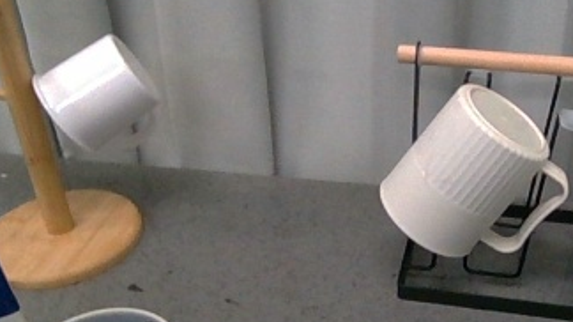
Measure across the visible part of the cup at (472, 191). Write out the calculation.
True size ≈ 11.4 cm
Edges: (426, 249), (531, 120)
Size in pixels = √((531 − 426)² + (249 − 120)²) = 166 px
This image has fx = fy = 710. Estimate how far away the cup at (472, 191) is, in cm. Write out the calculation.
Depth = focal length × true size / size in pixels = 710 × 11.4 / 166 = 48.8 cm
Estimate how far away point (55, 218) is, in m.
0.587
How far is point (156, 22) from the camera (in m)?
0.625
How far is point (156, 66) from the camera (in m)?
0.660
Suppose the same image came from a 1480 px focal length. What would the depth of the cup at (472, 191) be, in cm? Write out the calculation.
Depth = focal length × true size / size in pixels = 1480 × 11.4 / 166 = 101.6 cm
